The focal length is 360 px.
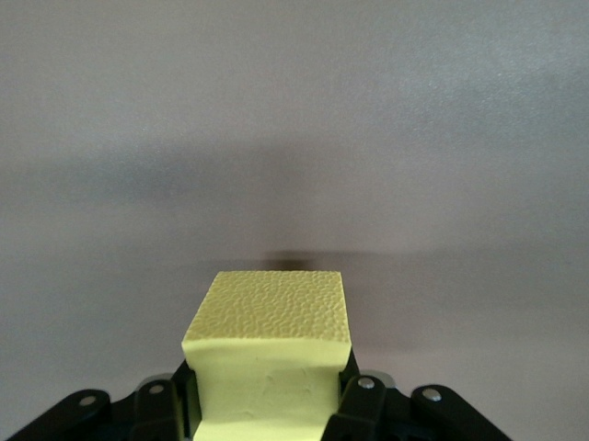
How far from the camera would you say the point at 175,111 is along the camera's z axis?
0.194m

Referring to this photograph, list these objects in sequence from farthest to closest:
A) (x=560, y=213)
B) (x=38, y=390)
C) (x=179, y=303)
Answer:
1. (x=38, y=390)
2. (x=179, y=303)
3. (x=560, y=213)

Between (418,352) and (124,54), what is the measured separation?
24.0 centimetres

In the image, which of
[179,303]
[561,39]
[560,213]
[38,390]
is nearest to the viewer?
[561,39]

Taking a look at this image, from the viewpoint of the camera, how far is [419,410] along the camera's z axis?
0.336 ft

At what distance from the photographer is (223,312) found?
14.2cm

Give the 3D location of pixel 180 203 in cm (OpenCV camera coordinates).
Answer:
(-6.7, -1.1, 20.6)

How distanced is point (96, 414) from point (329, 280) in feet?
0.340

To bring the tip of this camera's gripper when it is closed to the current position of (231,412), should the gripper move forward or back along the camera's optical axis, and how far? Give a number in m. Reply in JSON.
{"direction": "back", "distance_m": 0.029}

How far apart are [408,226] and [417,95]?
0.070 metres

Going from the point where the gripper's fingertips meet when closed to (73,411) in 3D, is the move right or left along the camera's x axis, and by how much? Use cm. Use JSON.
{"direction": "left", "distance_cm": 5.3}

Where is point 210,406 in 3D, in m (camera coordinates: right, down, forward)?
(-0.032, 0.069, 0.132)

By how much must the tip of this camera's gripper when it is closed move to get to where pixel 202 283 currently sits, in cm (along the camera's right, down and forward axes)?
(-4.7, -2.2, 5.3)

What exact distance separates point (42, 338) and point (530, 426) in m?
0.323

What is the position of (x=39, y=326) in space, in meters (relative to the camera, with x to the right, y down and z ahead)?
(-0.172, 0.070, 0.235)

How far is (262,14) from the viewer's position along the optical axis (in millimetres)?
180

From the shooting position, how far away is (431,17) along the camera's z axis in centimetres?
17.3

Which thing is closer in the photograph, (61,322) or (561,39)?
(561,39)

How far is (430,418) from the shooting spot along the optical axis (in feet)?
0.319

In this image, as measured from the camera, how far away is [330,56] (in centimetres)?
18.1

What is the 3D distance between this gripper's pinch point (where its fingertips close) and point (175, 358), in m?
0.098

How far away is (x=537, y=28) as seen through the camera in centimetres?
17.0

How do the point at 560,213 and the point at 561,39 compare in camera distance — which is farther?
the point at 560,213

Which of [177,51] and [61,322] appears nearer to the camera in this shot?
[177,51]

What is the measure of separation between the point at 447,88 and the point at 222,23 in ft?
0.395

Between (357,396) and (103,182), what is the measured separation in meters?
0.182

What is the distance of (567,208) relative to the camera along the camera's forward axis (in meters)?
0.189
